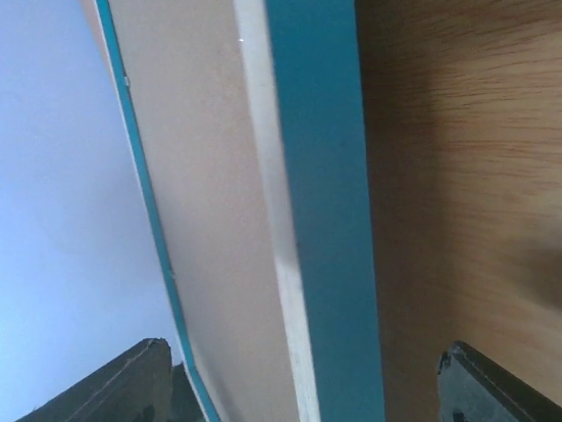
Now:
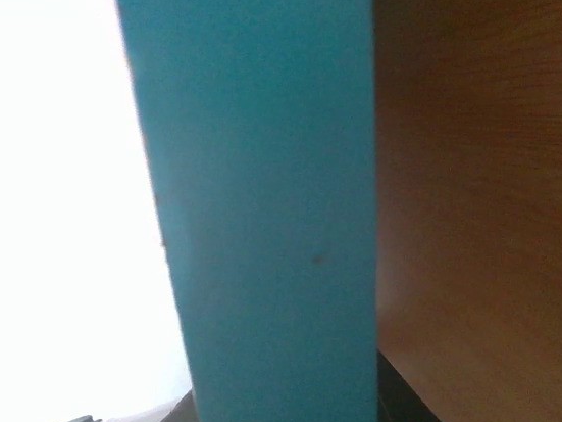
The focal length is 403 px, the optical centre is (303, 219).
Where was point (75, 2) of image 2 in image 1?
out of view
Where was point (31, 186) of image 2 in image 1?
out of view
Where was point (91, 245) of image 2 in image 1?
out of view
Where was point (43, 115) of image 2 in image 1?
out of view
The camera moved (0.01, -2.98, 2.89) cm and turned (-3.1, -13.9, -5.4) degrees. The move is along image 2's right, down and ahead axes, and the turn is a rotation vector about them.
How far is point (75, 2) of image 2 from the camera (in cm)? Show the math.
In image 1: out of view, so can't triangulate
Estimated depth ≈ 68.5 cm
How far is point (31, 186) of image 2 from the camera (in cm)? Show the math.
In image 1: out of view, so can't triangulate
Estimated depth ≈ 75.1 cm
